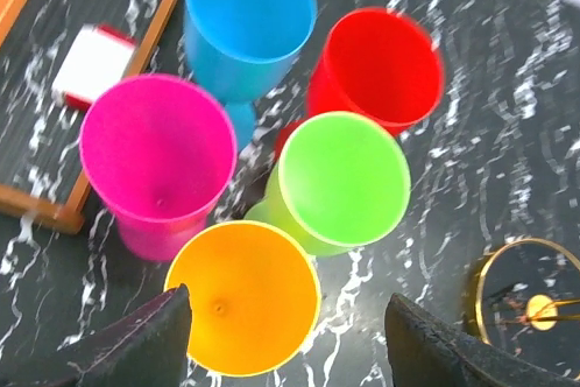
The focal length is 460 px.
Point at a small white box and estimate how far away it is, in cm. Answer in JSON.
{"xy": [98, 57], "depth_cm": 39.5}
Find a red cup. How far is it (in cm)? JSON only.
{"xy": [381, 67], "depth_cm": 34.4}
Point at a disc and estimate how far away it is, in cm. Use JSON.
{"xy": [517, 285], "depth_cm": 46.5}
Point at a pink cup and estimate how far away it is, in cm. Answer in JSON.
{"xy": [157, 145], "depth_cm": 30.7}
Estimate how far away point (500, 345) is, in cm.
44.5
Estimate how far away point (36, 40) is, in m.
0.40
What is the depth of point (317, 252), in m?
0.29
